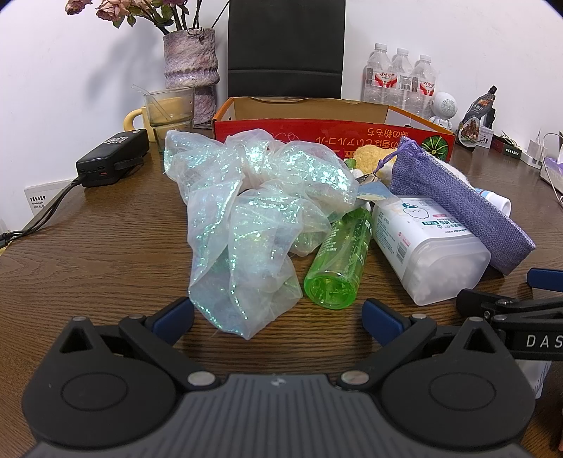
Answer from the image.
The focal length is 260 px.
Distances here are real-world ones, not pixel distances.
**How far is the spot at [332, 41] located from the spot at [440, 80]?**
37.6 cm

**closer one? the spot at [284, 357] / the spot at [308, 405]**
the spot at [308, 405]

**what is distance between the spot at [308, 405] and the spot at [349, 202]**
13.7 cm

**How long would a straight line from the spot at [53, 244] to the spot at [191, 66] be?**
46.6 cm

**In this image, which is closer: the spot at [53, 244] or the spot at [440, 80]?**
the spot at [53, 244]

